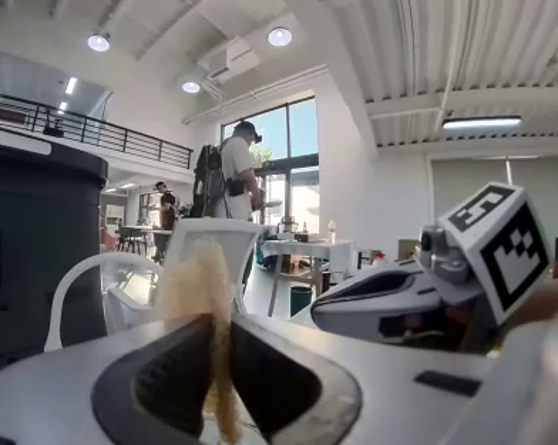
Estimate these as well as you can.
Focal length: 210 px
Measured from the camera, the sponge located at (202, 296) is 0.10 meters away.
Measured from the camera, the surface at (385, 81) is 2.32 meters away.
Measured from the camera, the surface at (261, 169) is 6.14 meters away.
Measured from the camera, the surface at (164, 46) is 4.21 meters away.
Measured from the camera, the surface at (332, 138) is 4.88 meters away.
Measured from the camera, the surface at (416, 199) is 4.22 meters away.
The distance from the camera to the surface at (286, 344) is 0.08 meters.
